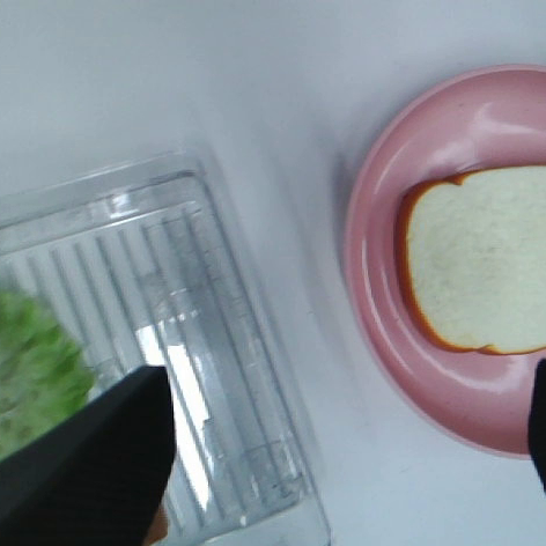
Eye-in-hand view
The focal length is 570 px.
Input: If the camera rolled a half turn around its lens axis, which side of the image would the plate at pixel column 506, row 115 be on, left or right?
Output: left
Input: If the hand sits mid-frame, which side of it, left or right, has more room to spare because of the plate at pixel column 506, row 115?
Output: left
